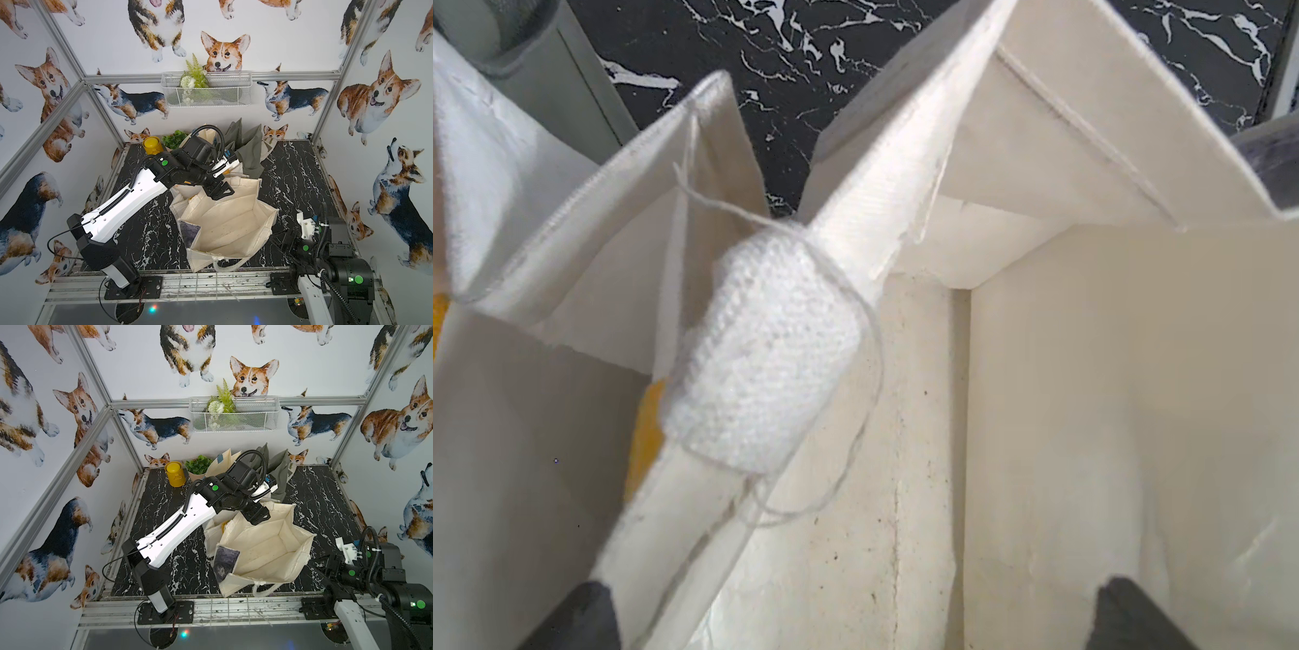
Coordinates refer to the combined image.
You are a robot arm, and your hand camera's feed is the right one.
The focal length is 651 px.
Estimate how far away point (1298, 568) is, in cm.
22.9
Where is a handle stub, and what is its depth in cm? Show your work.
Location: (766, 366)
Endpoints: (718, 463), (815, 247)
Apparent size = sqrt((815 - 718)**2 + (463 - 247)**2) = 237 px
Physical size ~ 3.7 cm
Depth = focal length * physical size / apparent size = 651 * 3.7 / 237 = 10.2 cm
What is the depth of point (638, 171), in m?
0.156
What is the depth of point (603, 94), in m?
0.396
